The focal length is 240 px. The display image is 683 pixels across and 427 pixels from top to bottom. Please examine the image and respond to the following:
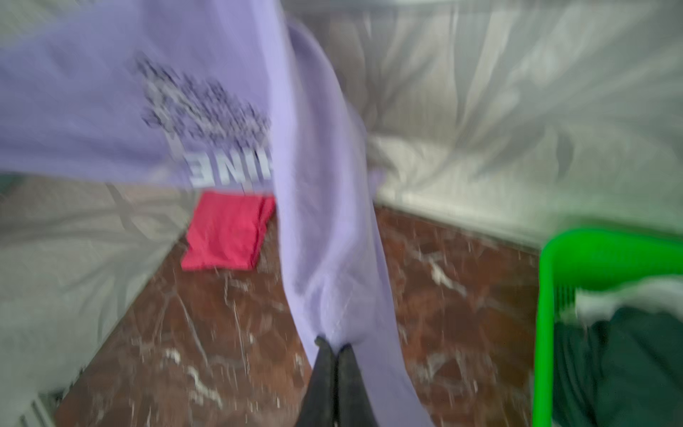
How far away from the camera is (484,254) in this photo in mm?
453

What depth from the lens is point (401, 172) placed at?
0.506 metres

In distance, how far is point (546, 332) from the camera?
29.6 centimetres

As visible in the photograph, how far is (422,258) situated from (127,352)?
699mm

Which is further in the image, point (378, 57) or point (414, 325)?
point (414, 325)

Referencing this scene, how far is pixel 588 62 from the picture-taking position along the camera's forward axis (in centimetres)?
23.8

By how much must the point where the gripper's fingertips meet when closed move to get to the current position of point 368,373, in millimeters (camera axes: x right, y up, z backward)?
(18, -23, -24)

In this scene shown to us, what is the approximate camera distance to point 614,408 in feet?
0.830

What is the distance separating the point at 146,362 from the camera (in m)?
0.535

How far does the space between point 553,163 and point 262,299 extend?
0.560 metres

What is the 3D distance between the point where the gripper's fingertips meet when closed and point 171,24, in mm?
237

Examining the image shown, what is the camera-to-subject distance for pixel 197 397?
47.2 cm

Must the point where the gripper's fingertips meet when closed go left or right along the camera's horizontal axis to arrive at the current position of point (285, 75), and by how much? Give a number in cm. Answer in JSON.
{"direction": "left", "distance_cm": 2.9}

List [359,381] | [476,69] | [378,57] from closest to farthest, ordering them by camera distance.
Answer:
1. [359,381]
2. [476,69]
3. [378,57]

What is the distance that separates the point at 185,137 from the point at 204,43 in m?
0.090

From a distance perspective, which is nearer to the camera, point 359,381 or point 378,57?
point 359,381

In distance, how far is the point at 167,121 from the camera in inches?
9.05

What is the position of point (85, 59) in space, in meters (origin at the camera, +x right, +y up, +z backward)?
(-0.190, 0.111, -0.184)

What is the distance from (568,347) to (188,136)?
50.6 centimetres

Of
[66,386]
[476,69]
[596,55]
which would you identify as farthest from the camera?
[66,386]

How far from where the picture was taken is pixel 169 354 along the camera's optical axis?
1.737 feet

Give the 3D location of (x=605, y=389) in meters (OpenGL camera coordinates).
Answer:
(0.300, -0.181, -0.265)

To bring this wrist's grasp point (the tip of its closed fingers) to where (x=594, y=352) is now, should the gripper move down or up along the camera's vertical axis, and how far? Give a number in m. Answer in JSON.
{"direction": "down", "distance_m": 0.101}

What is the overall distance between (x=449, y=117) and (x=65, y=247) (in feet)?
2.737

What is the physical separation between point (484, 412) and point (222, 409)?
446 millimetres

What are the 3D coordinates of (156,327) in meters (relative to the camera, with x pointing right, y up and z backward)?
(-0.421, -0.251, -0.571)
